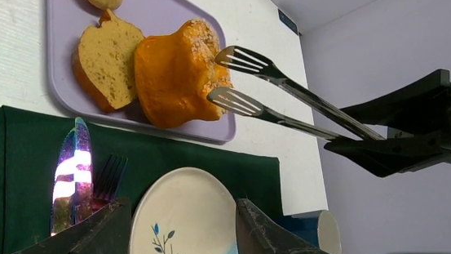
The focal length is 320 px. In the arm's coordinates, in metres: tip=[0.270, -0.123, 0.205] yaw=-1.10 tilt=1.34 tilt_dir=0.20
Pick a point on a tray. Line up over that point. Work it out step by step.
Tray: pixel (175, 11)
Going straight down, the gripper lands at: (26, 237)
Gap right in the image ~ 0.157 m
Gap up in the image ~ 0.354 m
Image right, in the arm's axes = (cos(yaw), sin(yaw)) = (cos(-1.10), sin(-1.10)) = (0.454, -0.891)
Image up, in the arm's axes = (-sin(yaw), cos(yaw)) = (0.891, 0.454)
Move = gap right * image right + gap up * image up = 0.157 * (0.454, -0.891) + 0.354 * (0.891, 0.454) = (0.387, 0.021) m
Target = tip + move = (0.270, -0.123) + (0.387, 0.021) = (0.657, -0.102) m
Length of the move = sqrt(0.387**2 + 0.021**2) = 0.388 m
Lined up before moving (within 0.02 m)? 0.388 >= 0.02, so no
